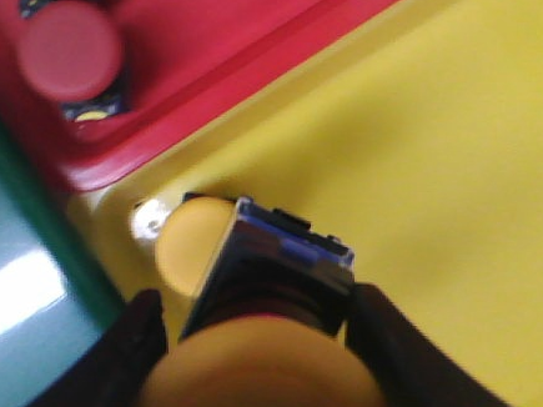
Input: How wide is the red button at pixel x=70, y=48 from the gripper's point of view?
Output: It measures about 4.0 centimetres.
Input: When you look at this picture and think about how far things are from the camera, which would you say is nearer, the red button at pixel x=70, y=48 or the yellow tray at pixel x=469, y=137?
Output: The red button, by the look of it.
